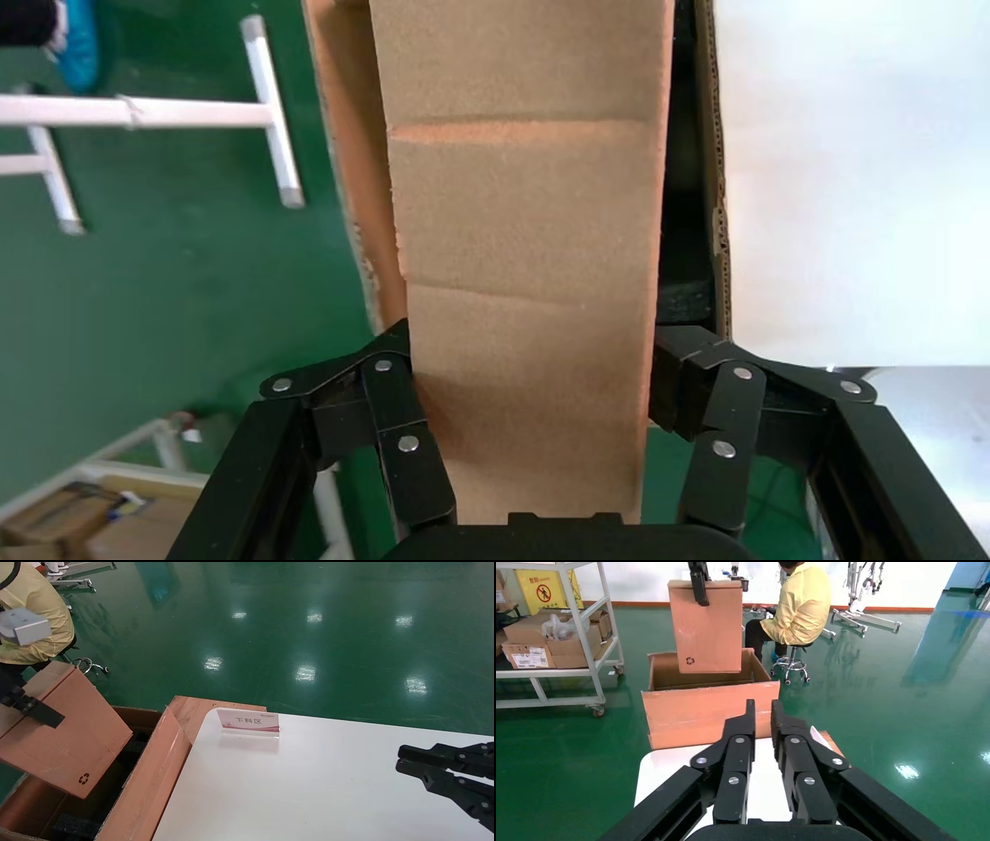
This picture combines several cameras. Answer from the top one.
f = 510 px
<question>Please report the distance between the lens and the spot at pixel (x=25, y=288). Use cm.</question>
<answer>201.8 centimeters.</answer>
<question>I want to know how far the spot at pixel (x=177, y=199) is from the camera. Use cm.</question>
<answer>162.1 centimeters.</answer>
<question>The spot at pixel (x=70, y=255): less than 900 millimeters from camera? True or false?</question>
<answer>False.</answer>
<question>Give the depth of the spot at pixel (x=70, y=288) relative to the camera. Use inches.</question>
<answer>76.3 inches.</answer>
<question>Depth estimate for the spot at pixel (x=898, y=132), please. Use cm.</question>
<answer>43.4 centimeters.</answer>
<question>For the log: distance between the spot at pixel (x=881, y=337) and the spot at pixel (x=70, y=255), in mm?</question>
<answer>2403 millimeters.</answer>
